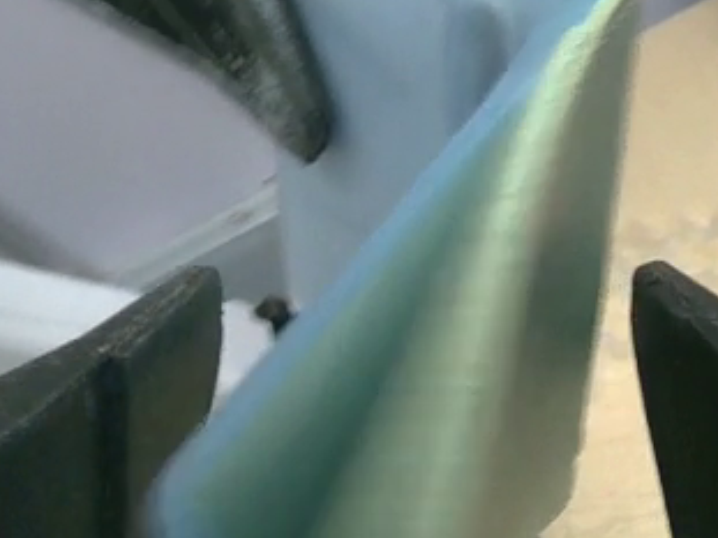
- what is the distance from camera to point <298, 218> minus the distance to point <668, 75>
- My estimate is -0.438 m.
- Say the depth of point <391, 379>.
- I'd estimate 0.093 m.
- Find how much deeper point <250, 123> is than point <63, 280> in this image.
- The gap is 0.303 m.
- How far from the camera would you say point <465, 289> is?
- The depth is 0.093 m.
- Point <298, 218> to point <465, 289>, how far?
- Roughly 0.084 m.
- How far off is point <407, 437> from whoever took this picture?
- That's 0.093 m.
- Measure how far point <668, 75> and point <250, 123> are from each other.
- approx 0.319 m
